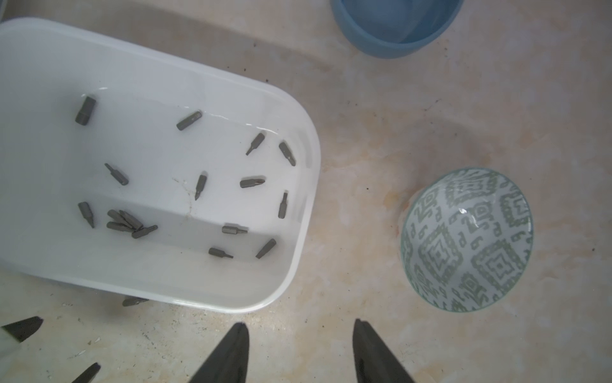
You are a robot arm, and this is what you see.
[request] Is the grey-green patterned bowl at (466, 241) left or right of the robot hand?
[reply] right
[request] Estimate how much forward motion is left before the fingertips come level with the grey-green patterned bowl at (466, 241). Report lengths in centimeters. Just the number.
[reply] 12.5
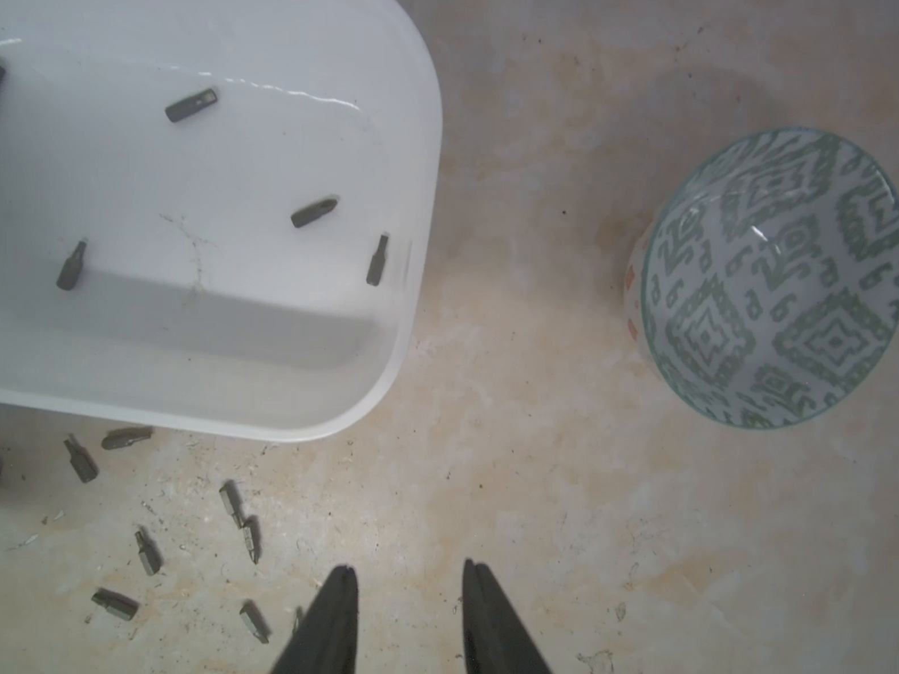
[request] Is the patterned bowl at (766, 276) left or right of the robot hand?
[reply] right
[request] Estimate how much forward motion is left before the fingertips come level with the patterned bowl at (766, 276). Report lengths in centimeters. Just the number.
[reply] 13.5
